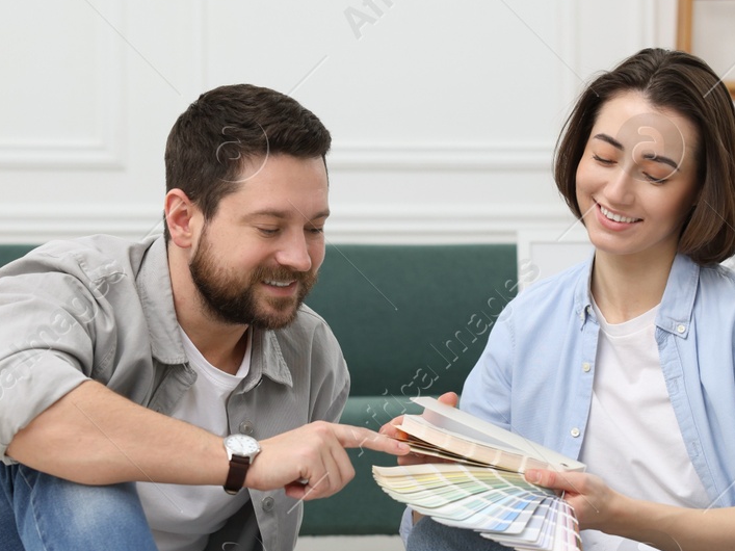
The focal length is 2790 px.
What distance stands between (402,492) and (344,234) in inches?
195

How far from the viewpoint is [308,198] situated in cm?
322

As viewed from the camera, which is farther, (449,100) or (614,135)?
(449,100)

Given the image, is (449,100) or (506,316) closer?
(506,316)

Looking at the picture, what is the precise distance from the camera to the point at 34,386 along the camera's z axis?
287cm

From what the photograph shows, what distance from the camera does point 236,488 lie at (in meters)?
2.93

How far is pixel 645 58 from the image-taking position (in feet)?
11.4

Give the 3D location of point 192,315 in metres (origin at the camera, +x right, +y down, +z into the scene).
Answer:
(-0.20, 0.05, 3.28)

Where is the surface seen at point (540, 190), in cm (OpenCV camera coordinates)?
(49, -24, 794)

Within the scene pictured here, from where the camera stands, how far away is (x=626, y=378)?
3.44 metres

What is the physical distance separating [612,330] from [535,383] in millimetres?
118

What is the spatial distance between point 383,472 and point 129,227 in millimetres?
4848

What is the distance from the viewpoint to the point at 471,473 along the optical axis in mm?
2868

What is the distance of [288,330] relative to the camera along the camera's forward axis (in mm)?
3441

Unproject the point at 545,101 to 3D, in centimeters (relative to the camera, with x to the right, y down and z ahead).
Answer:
(50, -49, 794)

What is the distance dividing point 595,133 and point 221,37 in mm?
4435

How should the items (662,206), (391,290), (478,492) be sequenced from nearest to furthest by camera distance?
1. (478,492)
2. (662,206)
3. (391,290)

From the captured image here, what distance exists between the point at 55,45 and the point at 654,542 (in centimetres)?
495

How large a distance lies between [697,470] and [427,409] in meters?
0.35

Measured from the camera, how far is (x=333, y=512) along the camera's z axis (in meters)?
5.93

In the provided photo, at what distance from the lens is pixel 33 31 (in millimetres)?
7721

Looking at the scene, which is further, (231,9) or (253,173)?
(231,9)

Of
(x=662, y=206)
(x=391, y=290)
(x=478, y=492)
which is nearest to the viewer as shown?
(x=478, y=492)
